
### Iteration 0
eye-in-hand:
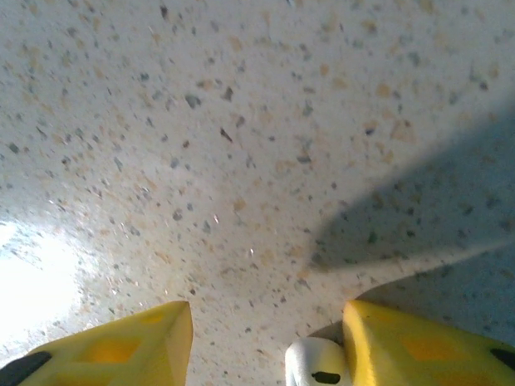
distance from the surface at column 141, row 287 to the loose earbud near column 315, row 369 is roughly 0.064 m

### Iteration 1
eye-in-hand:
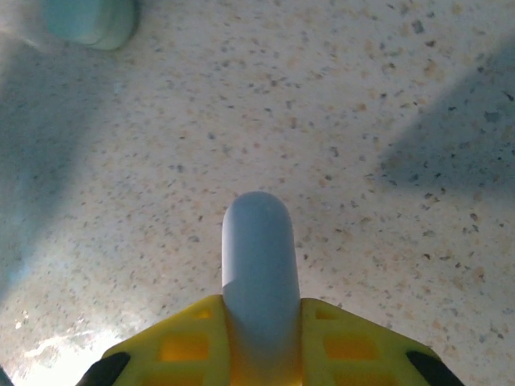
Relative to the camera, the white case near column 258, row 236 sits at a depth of 0.089 m.
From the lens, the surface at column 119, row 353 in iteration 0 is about 0.072 m away.
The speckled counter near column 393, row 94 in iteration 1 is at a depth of 0.118 m.
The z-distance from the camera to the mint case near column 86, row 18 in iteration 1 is 0.171 m.
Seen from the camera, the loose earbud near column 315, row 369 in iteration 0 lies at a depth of 0.090 m.
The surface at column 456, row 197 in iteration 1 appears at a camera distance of 0.109 m.
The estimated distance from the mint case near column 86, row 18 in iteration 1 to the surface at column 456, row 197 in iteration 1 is 0.193 m.
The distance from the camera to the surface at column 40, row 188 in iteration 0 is 0.112 m.
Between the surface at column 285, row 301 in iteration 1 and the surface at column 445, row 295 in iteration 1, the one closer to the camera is the surface at column 285, row 301 in iteration 1.
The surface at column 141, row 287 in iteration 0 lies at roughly 0.114 m from the camera.
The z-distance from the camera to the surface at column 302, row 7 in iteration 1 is 0.135 m.
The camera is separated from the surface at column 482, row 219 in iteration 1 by 0.106 m.
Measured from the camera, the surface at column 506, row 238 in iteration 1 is 0.103 m away.
